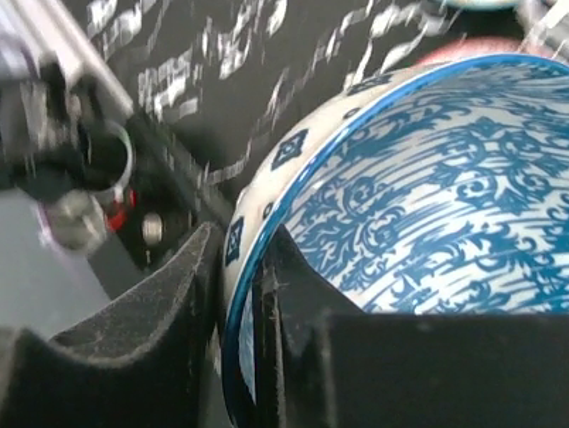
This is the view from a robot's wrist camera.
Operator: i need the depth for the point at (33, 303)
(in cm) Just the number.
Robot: 52.6
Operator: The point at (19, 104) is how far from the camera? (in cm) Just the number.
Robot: 36.4
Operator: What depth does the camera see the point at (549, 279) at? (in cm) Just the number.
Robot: 18.1
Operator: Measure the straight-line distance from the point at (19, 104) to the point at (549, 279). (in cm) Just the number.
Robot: 33.4
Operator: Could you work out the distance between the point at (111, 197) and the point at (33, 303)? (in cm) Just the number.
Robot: 14.0
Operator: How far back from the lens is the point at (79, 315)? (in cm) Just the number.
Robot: 50.0
